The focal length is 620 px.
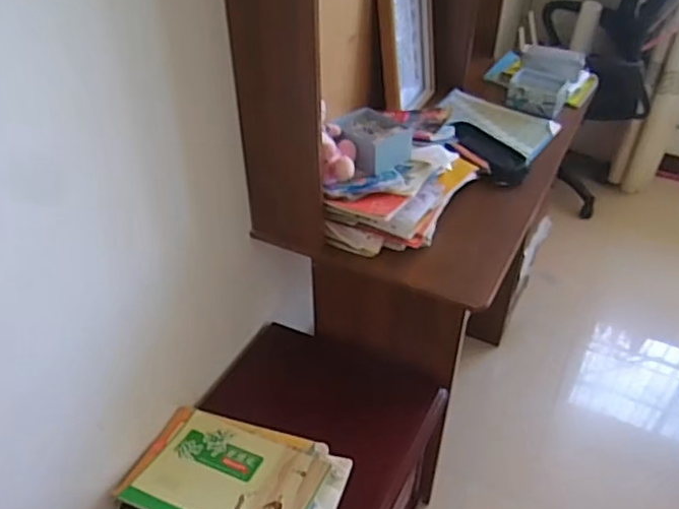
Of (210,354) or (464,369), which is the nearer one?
(210,354)

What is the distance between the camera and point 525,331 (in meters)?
1.789

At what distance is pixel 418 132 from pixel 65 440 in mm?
783

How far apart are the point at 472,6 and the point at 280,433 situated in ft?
3.404

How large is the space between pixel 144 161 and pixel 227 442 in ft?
1.510

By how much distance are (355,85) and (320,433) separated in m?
0.669

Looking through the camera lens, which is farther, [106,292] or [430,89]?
[430,89]

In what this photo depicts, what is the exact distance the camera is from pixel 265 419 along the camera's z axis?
1.104 m

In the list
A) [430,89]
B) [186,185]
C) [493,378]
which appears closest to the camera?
[186,185]

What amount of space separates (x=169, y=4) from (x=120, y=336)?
44.2 cm

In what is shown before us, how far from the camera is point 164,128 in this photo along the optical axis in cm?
88.4

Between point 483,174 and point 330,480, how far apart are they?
65.8 cm

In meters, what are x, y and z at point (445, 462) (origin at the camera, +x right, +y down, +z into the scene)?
(0.284, 0.558, 1.592)

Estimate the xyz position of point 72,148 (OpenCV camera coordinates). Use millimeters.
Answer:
(-306, -119, 794)

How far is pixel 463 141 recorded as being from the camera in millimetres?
1287

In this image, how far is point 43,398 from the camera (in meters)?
0.845

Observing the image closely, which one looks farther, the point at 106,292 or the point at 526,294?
the point at 526,294

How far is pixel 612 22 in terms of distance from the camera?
2256 millimetres

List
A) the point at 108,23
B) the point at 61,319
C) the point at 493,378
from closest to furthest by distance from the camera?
the point at 108,23
the point at 61,319
the point at 493,378

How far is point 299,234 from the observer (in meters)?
1.071

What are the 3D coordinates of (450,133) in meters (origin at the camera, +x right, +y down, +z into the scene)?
(0.230, -0.243, 1.273)

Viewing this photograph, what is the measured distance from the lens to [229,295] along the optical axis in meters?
1.130

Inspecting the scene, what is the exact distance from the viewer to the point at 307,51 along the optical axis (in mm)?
872
